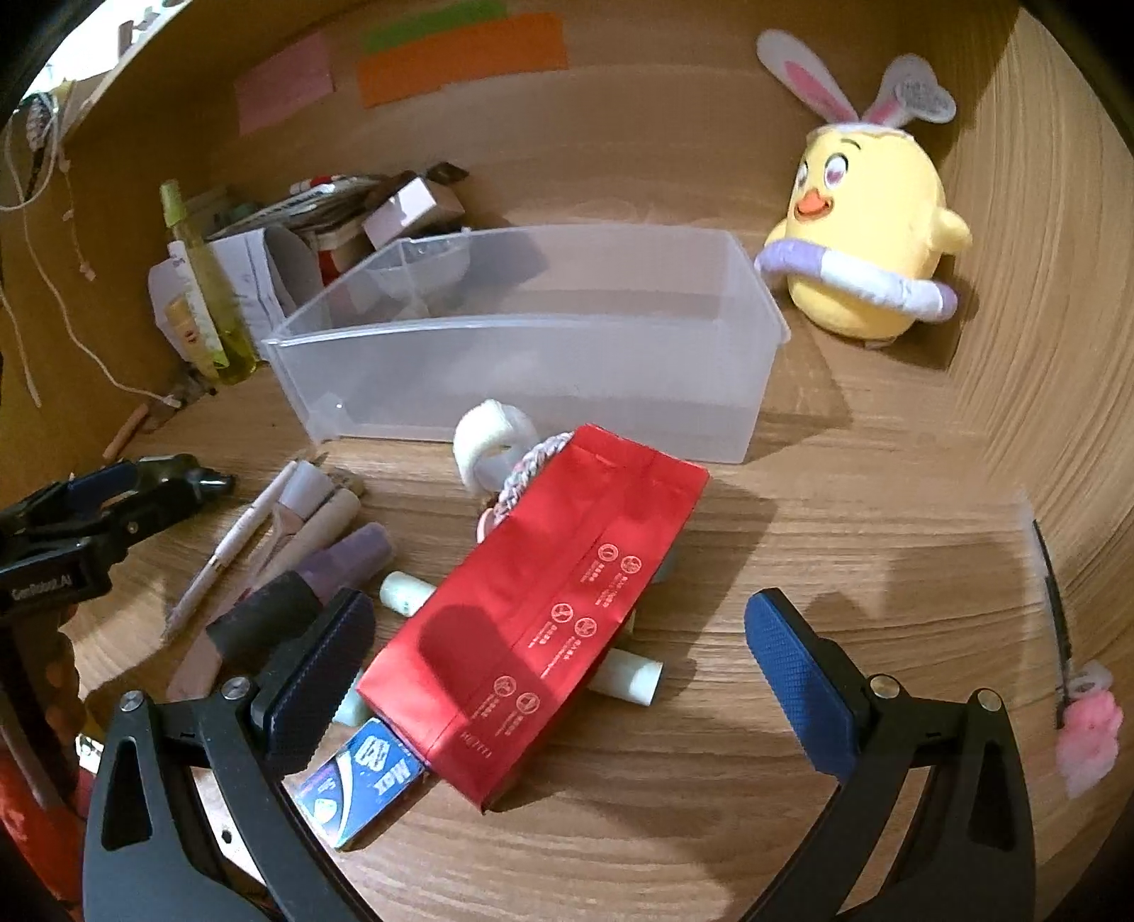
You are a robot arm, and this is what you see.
Input: Horizontally in the camera view, the space between the white roll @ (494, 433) and the yellow bunny plush lies on which side of the white roll, left or right?
Output: Right
Input: To shift a zoomed-in viewing window from the yellow bunny plush over to the pale tube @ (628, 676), would the window move left or right?
Output: Left
Input: To drag a selection box from the center of the pale tube to the center of the yellow bunny plush in top-origin pixel coordinates, would the y displacement be positive or negative?
Output: Negative
Input: If the camera turned away from the blue box @ (372, 769) by mistake, from which edge of the view would the blue box @ (372, 769) leave, right or left?
Output: Left
